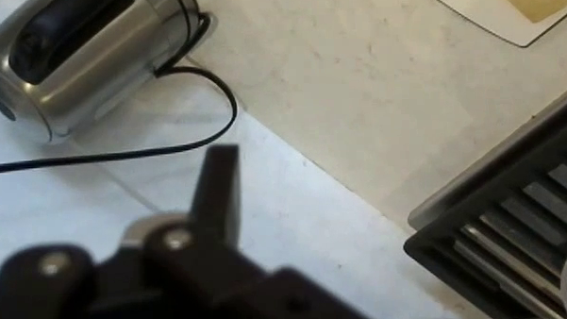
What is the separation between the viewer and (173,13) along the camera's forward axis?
0.686 meters

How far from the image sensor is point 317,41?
643 millimetres

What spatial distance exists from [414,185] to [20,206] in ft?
1.342

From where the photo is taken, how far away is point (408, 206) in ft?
2.521

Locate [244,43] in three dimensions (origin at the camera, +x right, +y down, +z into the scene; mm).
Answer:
(-40, -121, 715)

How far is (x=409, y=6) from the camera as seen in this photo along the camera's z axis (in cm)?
53.8

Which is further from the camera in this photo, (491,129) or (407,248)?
(407,248)

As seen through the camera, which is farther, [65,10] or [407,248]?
[407,248]

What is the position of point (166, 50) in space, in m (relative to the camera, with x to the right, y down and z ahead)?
(-0.120, -0.112, 0.701)

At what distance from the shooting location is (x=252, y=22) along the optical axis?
68.0cm

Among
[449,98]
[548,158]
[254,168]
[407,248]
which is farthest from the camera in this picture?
[254,168]

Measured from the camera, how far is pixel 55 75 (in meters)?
0.602

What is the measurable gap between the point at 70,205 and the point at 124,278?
2.148ft

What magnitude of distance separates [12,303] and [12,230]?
661mm

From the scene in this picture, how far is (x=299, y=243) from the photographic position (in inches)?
30.92

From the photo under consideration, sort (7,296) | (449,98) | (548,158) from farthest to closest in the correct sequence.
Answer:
(449,98) > (548,158) > (7,296)

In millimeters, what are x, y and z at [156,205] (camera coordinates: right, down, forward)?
(-138, 49, 762)

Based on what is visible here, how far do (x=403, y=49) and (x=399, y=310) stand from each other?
0.334 metres

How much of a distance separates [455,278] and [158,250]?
2.158 feet

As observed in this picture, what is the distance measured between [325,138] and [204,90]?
6.35 inches

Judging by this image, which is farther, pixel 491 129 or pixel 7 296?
pixel 491 129

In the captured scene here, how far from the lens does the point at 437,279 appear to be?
32.05 inches

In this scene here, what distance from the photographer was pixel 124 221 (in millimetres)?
747
